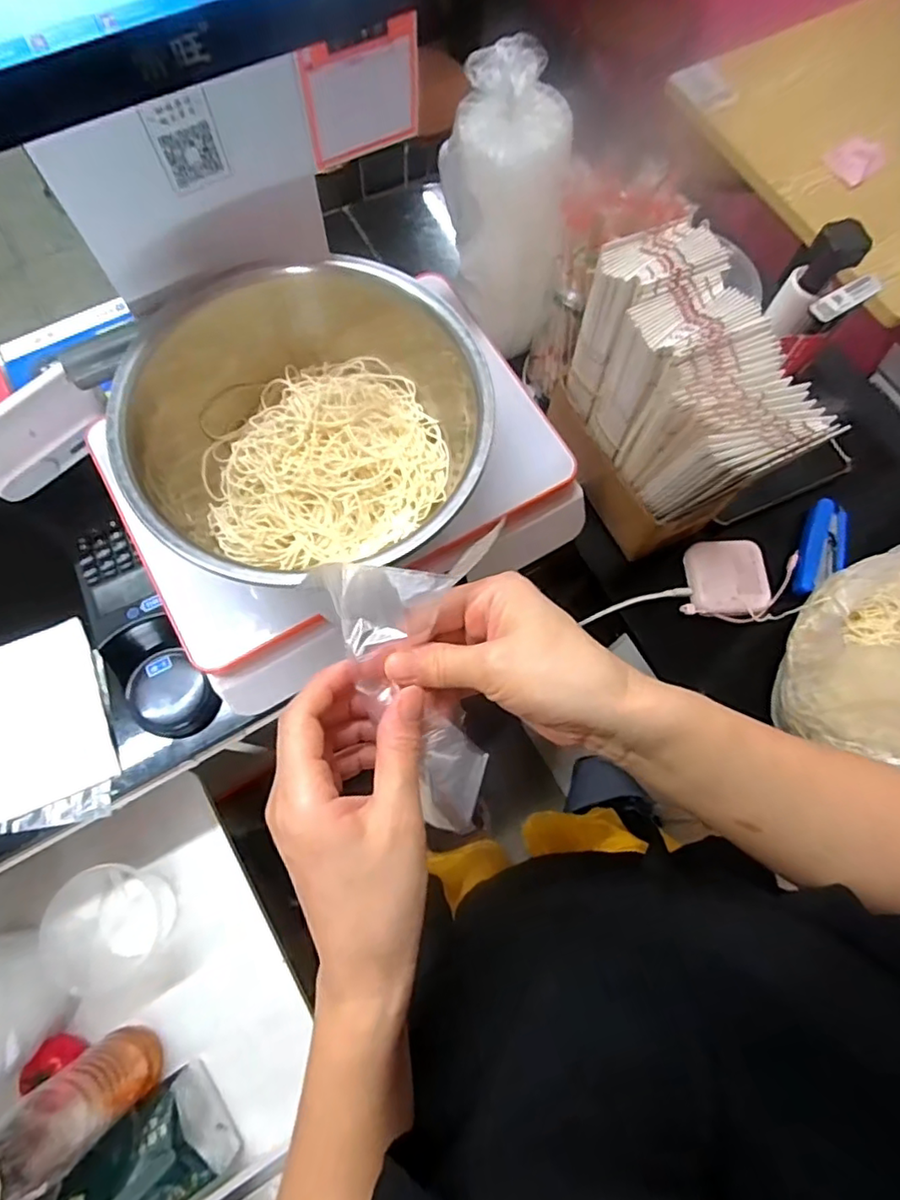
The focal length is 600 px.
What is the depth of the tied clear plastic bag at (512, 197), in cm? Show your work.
Opposite edges: (525, 33), (494, 345)
Real span ≈ 27.0 cm
Apparent span = √((525 - 494)² + (345 - 33)²) = 314 px
Distance = focal length · real span / apparent span = 600 · 27.0 / 314 = 51.6 cm
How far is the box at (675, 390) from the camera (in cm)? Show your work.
Opposite edges: (602, 247), (735, 494)
Real span ≈ 23.9 cm
Apparent span = √((735 - 602)² + (494 - 247)²) = 281 px
Distance = focal length · real span / apparent span = 600 · 23.9 / 281 = 51.0 cm
